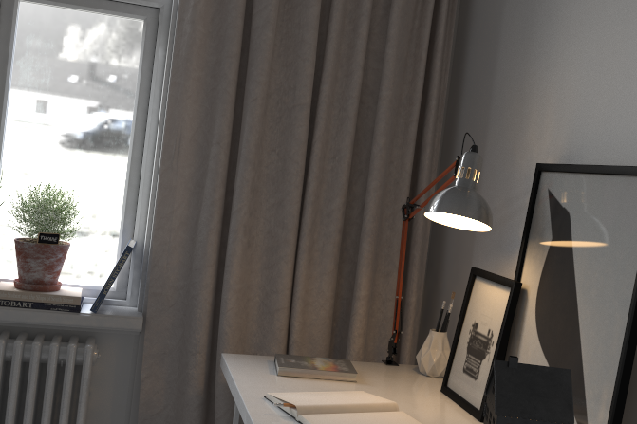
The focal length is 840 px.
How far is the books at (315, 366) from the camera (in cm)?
223.8
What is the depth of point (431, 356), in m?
2.325
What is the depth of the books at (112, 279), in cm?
251.7
